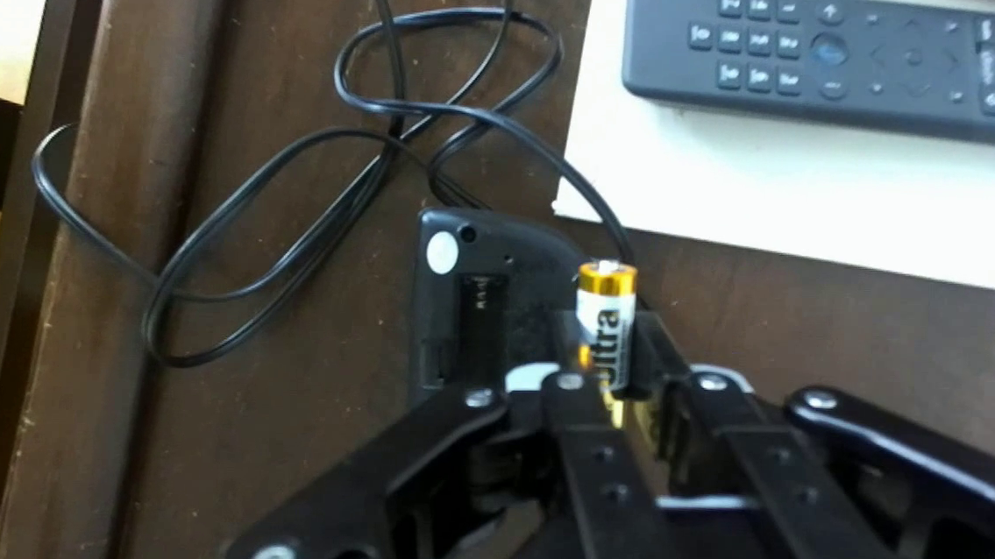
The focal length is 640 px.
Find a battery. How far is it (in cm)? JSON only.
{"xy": [607, 316], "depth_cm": 15.5}
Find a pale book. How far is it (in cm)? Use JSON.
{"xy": [795, 188], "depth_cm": 23.6}
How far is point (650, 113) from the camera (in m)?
0.239
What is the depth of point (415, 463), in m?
0.101
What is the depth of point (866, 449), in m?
0.108
